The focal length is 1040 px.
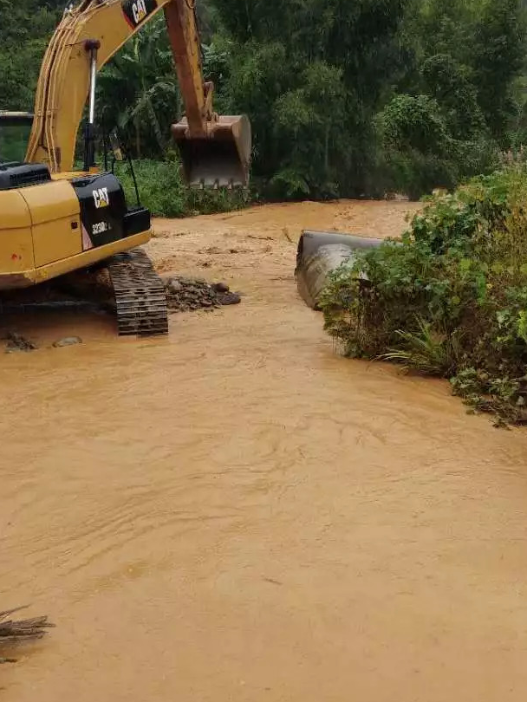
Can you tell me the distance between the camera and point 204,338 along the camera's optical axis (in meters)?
8.58

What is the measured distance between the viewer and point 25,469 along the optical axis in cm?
562

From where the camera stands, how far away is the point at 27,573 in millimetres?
4438

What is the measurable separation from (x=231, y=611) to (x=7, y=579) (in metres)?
0.97

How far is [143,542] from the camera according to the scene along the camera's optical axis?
4.73 metres

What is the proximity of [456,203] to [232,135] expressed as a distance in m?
5.67

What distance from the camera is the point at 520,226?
727 cm

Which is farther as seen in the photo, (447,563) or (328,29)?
(328,29)

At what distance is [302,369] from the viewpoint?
294 inches

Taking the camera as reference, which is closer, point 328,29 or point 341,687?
point 341,687

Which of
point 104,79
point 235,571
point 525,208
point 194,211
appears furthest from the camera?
point 104,79

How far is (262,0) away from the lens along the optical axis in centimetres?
2028

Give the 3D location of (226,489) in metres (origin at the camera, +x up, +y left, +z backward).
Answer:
(-0.70, 0.19, -5.33)

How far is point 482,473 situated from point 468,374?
50.4 inches

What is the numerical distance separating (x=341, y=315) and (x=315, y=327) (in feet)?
3.18

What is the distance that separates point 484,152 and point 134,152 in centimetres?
804

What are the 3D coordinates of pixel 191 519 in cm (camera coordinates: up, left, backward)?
(-79, 34, -497)

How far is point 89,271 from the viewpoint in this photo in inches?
365

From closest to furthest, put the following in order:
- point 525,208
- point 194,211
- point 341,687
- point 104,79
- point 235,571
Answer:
point 341,687 → point 235,571 → point 525,208 → point 194,211 → point 104,79

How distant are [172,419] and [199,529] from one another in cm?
163

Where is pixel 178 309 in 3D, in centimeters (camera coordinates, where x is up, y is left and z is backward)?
(39, 79, -967)

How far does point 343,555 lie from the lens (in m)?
4.60

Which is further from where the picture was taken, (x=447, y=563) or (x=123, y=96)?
(x=123, y=96)
